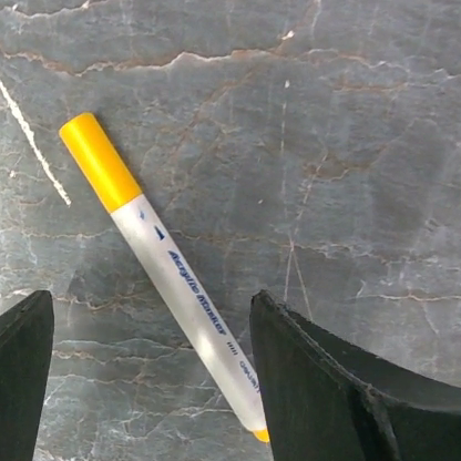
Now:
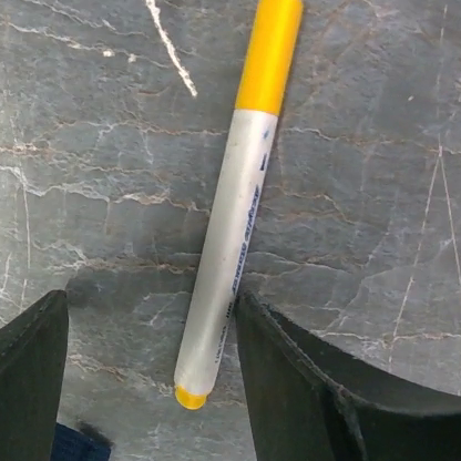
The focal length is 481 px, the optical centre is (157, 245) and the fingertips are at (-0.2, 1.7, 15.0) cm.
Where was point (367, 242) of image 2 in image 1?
[233, 327]
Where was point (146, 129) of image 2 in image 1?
[29, 234]
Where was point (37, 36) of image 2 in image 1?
out of view
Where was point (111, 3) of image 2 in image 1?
out of view
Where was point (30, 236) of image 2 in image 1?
out of view
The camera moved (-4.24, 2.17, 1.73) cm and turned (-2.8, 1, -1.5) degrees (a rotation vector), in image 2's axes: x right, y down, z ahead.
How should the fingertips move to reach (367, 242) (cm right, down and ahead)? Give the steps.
Same point in image 1: (233, 327)
Lens distortion: small
Without the rotation = (233, 327) rotated by (2.8, -1, 1.5) degrees = (222, 305)
Disparity in x = 222 - 367 = -145 px
Pixels from centre = 222 - 157 = 65 px
Depth = (focal length × move right - pixels from centre × move ahead) / disparity = (481 × (-4.24) - 65 × 1.73) / (-145) = (-2039.44 - 112.45) / (-145) = -2151.89 / (-145) = 14.8 cm
Right of the camera = (x - centre x) × depth / focal length = (367 - 157) × 14.8 / 481 = 6.5 cm
Down from the camera = (y - centre y) × depth / focal length = (242 - 245) × 14.8 / 481 = -0.1 cm
From the fingertips = (right, down, depth) - fingertips = (6.5, -0.1, 14.8) - (-0.2, 1.7, 15.0) = (6.7, -1.8, -0.2) cm
Between the fingers? no
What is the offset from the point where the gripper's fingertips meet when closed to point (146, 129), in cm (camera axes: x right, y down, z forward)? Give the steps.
Same point in image 1: (29, 234)
Lens distortion: small
Without the rotation = (29, 234) rotated by (2.8, -1, 1.5) degrees = (20, 207)
Disparity in x = 20 - 146 = -126 px
Pixels from centre = 20 - 157 = -137 px
Depth = (focal length × move right - pixels from centre × move ahead) / disparity = (481 × (-4.24) - (-137) × 1.73) / (-126) = (-2039.44 - (-237.01)) / (-126) = -1802.43 / (-126) = 14.3 cm
Right of the camera = (x - centre x) × depth / focal length = (146 - 157) × 14.3 / 481 = -0.3 cm
Down from the camera = (y - centre y) × depth / focal length = (129 - 245) × 14.3 / 481 = -3.4 cm
From the fingertips = (right, down, depth) - fingertips = (-0.3, -3.4, 14.3) - (-0.2, 1.7, 15.0) = (-0.1, -5.1, -0.7) cm
Between the fingers? no
